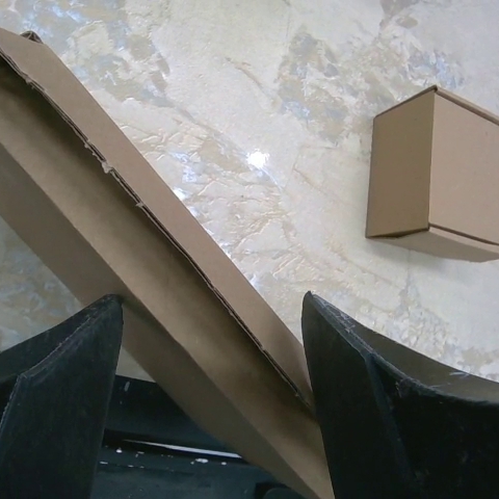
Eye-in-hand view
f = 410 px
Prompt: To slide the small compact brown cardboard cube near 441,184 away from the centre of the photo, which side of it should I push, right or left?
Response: left

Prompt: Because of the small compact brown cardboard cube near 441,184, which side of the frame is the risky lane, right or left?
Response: right

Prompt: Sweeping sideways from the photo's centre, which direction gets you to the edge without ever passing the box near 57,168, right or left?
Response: right

